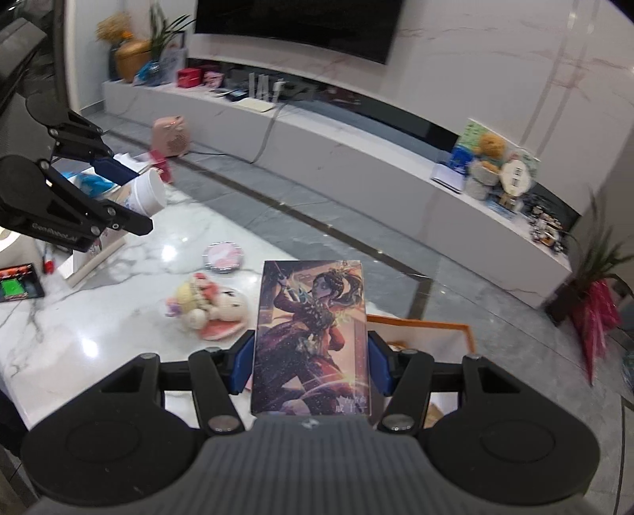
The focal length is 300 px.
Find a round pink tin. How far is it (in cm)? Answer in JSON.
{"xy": [224, 256], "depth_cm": 54.1}
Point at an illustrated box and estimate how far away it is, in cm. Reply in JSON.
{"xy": [313, 337], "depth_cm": 13.1}
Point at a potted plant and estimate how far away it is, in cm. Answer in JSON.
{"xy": [566, 296], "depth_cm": 110.0}
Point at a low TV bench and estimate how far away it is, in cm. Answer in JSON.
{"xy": [357, 159], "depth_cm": 125.8}
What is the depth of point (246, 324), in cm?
47.0
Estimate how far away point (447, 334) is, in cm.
42.0
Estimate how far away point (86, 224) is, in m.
0.133
